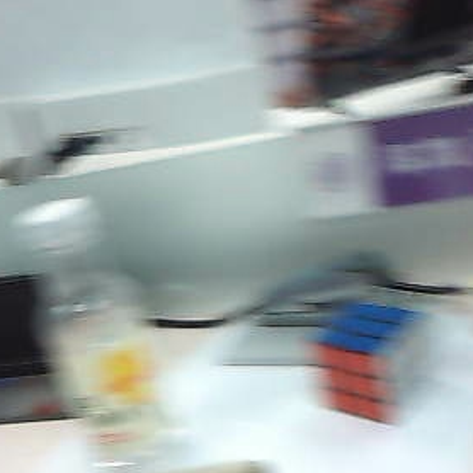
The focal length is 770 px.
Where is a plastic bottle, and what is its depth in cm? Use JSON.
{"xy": [92, 315], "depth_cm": 51.7}
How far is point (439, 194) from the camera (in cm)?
64.0
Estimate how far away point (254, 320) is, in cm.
71.2
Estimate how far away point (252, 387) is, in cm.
62.1
